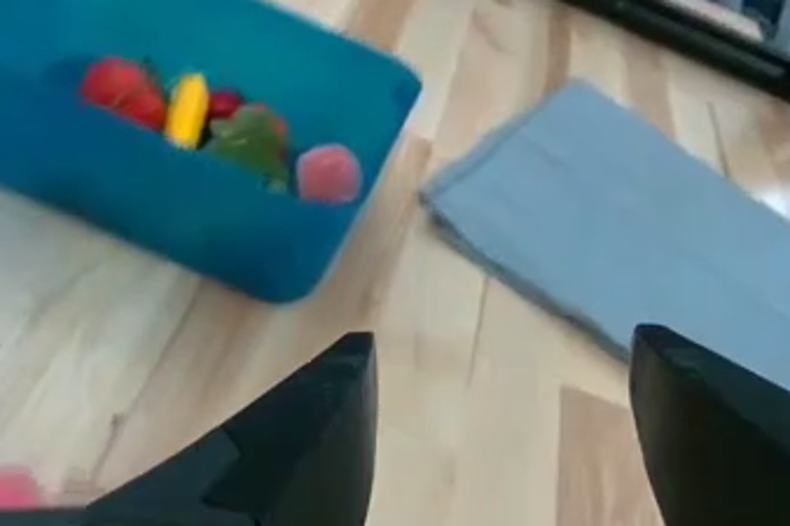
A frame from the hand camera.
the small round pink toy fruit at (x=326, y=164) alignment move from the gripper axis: Left: 0.06 m, down: 0.04 m.
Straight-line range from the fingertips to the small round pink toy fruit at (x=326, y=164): 0.26 m.
